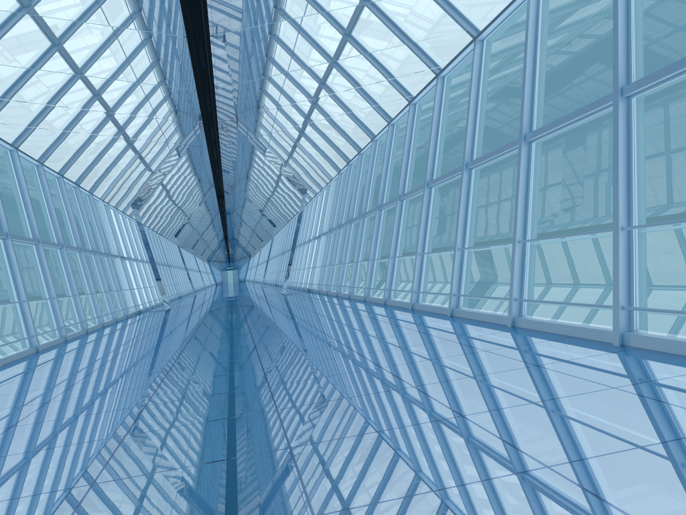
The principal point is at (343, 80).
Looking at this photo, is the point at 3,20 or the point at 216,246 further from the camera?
the point at 216,246

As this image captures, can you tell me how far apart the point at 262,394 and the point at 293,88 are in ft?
18.2

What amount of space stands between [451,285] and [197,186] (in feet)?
34.9

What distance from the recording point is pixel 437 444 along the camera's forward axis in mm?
2873

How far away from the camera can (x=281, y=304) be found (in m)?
17.1

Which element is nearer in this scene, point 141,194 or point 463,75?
point 141,194

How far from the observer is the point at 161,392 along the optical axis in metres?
5.16

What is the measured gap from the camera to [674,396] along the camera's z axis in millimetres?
3195

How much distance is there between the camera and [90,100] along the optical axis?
9271mm

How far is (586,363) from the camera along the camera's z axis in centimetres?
428

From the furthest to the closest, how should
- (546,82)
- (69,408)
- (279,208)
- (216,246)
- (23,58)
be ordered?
(216,246)
(546,82)
(279,208)
(23,58)
(69,408)

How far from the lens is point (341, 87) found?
1048cm

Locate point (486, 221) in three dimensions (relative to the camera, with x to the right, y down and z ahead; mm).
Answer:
(7991, 7836, 31542)

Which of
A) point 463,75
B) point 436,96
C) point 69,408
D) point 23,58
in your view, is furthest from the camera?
point 463,75

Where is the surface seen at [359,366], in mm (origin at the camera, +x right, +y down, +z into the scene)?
(153, 2661, 5284)

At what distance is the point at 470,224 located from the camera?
30330 millimetres

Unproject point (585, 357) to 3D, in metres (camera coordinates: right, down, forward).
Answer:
(1.93, 2.20, 4.52)

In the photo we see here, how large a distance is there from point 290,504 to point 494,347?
3.62 metres

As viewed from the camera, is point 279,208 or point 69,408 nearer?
point 69,408

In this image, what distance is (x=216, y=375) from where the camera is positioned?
575 cm

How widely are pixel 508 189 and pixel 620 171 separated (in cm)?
3060

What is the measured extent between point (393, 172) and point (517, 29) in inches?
789

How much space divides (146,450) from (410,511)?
197cm
